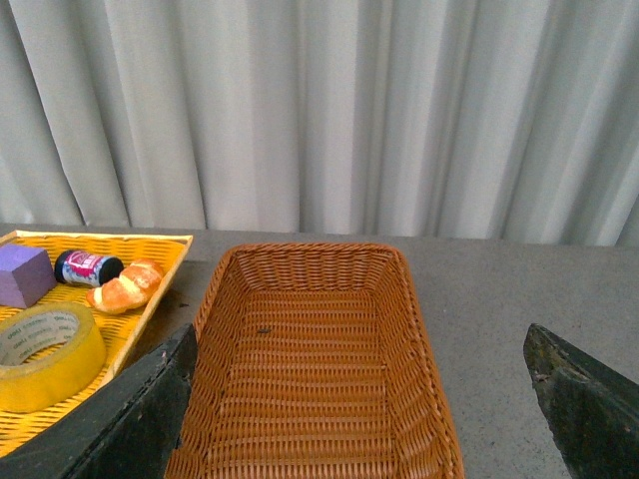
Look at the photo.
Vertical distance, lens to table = 0.345 metres
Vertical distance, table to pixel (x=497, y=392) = 0.000 metres
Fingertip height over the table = 0.276 metres
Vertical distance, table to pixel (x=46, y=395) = 0.020 metres
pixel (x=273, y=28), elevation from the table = 0.333 metres
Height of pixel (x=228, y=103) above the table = 0.228 metres
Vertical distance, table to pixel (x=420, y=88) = 0.254 metres
